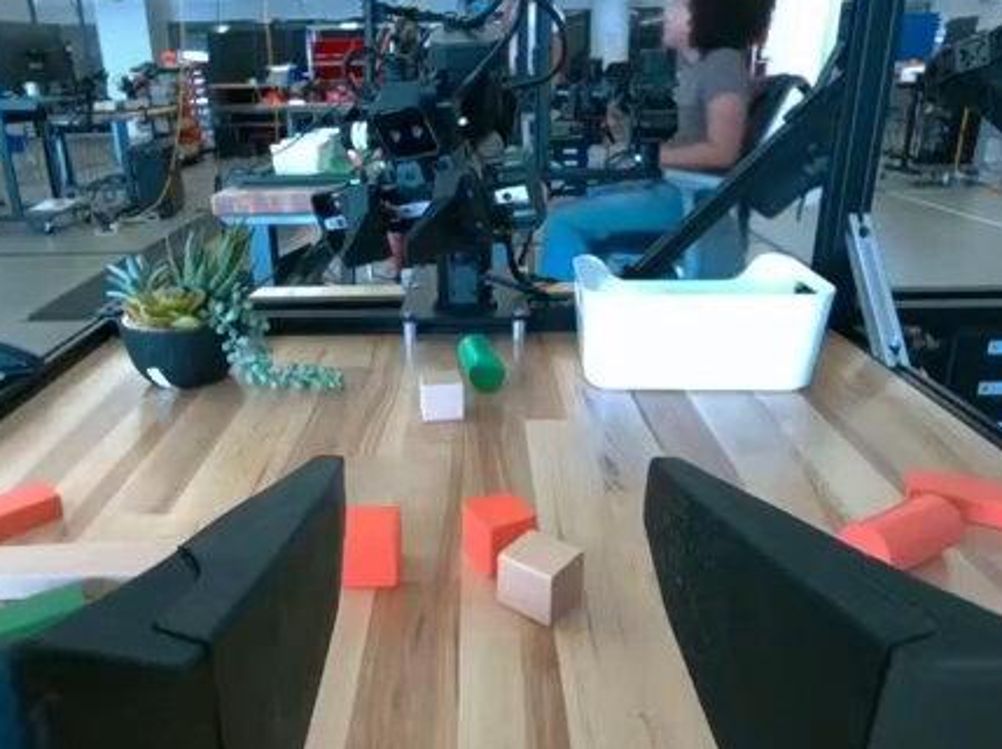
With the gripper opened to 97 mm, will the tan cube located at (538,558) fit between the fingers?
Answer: Yes
